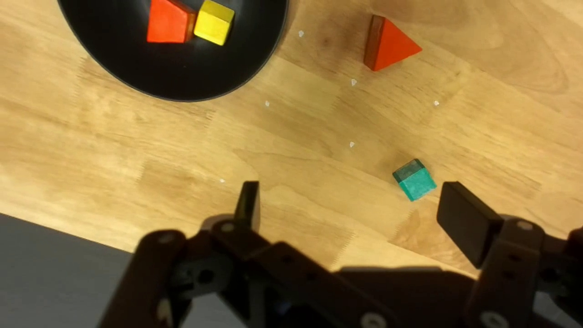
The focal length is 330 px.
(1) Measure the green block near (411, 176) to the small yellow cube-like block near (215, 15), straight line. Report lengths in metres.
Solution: Around 0.261m.
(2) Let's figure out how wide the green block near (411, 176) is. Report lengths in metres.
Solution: 0.034m
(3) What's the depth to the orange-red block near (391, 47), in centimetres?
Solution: Roughly 29.7cm.
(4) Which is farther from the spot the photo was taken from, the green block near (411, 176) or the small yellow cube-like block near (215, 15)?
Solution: The more distant is the green block.
